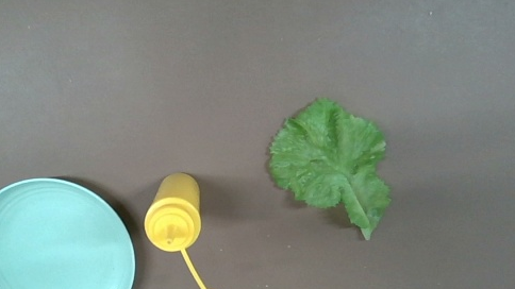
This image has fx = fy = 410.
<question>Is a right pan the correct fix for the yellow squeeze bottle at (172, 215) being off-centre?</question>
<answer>No</answer>
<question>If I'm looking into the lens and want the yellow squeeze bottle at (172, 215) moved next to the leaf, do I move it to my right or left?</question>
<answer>Left</answer>
